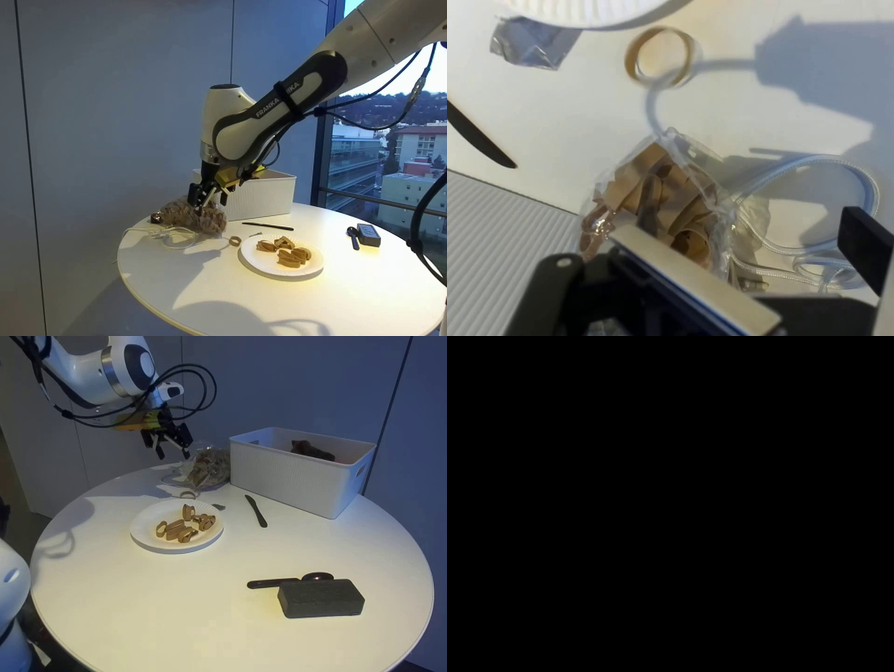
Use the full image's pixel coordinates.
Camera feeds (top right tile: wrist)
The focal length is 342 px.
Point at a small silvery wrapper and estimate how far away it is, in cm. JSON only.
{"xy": [534, 44], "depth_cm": 24.4}
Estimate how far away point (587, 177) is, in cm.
31.5
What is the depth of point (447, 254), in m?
0.27
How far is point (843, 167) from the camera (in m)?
0.26
